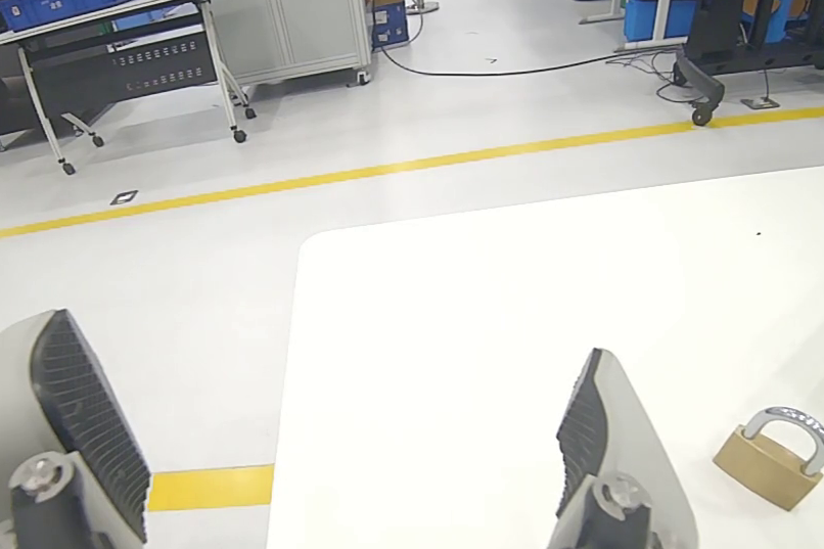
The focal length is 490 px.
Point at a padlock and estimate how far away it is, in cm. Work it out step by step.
Pixel: (753, 459)
Edge pixels: (743, 425), (819, 481)
Span in pixels = sqrt((819 - 743)^2 + (481 - 425)^2) = 94 px
Actual span: about 4.5 cm
Distance = focal length * actual span / span in pixels = 490 * 4.5 / 94 = 23.5 cm
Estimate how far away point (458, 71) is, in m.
2.886
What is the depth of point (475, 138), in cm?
223.9
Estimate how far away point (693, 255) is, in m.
0.411
